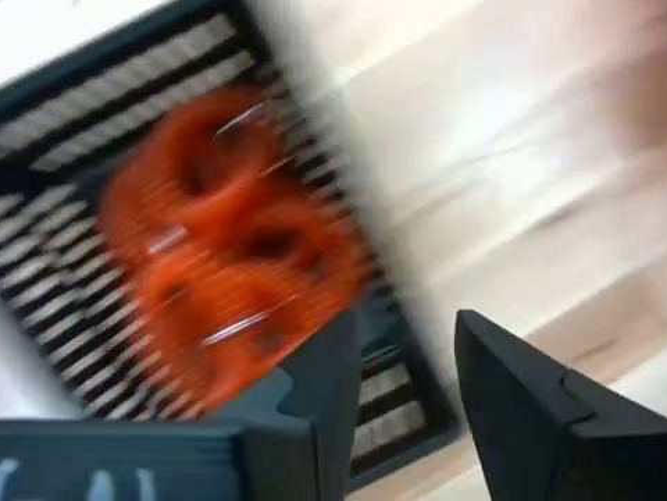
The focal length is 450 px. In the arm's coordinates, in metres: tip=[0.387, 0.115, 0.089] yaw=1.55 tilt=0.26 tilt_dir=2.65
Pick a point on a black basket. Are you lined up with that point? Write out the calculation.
Black basket: at (28, 150)
Going straight down, the gripper lands at: (383, 286)
Gap right in the picture ≈ -0.118 m
Gap up in the picture ≈ 0.049 m
Picture right, in the arm's axes = (cos(yaw), sin(yaw)) = (cos(1.55), sin(1.55)) = (0.021, 1.000)
Picture up, in the arm's axes = (-sin(yaw), cos(yaw)) = (-1.000, 0.021)
Move = gap right * picture right + gap up * picture up = -0.118 * (0.021, 1.000) + 0.049 * (-1.000, 0.021) = (-0.051, -0.117) m
Goal = tip + move = (0.387, 0.115) + (-0.051, -0.117) = (0.336, -0.002) m
Distance to move = sqrt((-0.051)^2 + (-0.117)^2) = 0.128 m
Lined up (within 0.02 m)? 0.128 >= 0.02, so no
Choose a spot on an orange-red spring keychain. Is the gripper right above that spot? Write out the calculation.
Orange-red spring keychain: at (241, 258)
Going straight down, the gripper lands at: (383, 286)
Gap right in the picture ≈ -0.051 m
Gap up in the picture ≈ 0.012 m
Picture right, in the arm's axes = (cos(yaw), sin(yaw)) = (cos(1.55), sin(1.55)) = (0.021, 1.000)
Picture up, in the arm's axes = (-sin(yaw), cos(yaw)) = (-1.000, 0.021)
Move = gap right * picture right + gap up * picture up = -0.051 * (0.021, 1.000) + 0.012 * (-1.000, 0.021) = (-0.013, -0.051) m
Goal = tip + move = (0.387, 0.115) + (-0.013, -0.051) = (0.374, 0.064) m
Distance to move = sqrt((-0.013)^2 + (-0.051)^2) = 0.053 m
Lined up (within 0.02 m)? 0.053 >= 0.02, so no
